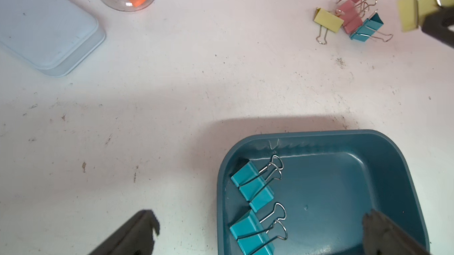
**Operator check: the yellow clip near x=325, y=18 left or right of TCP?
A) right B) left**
A)

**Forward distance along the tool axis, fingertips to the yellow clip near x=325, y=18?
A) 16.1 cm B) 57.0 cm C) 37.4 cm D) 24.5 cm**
C)

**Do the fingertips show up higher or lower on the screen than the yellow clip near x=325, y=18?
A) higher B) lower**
B)

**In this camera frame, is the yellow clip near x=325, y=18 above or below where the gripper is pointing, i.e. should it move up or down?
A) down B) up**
B)

